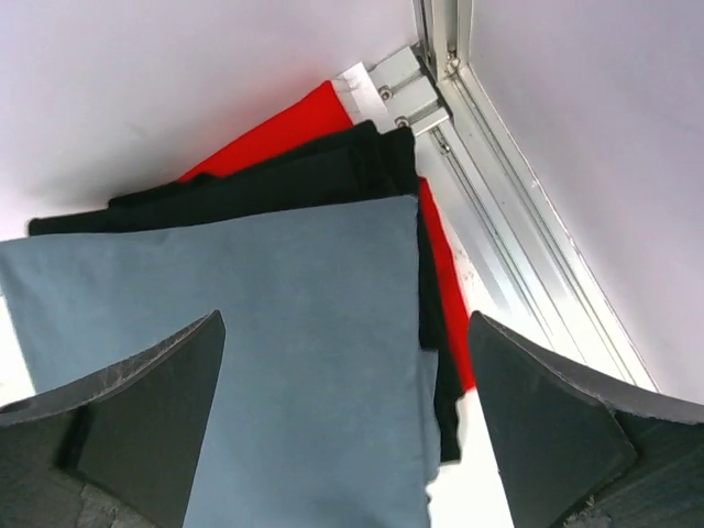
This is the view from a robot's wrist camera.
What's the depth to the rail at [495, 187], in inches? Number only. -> 12.5
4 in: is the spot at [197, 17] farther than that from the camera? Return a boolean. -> True
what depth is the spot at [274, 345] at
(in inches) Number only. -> 10.3
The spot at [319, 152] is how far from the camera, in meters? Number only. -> 0.294
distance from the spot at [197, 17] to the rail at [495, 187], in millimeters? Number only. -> 222
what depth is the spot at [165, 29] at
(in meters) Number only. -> 0.217
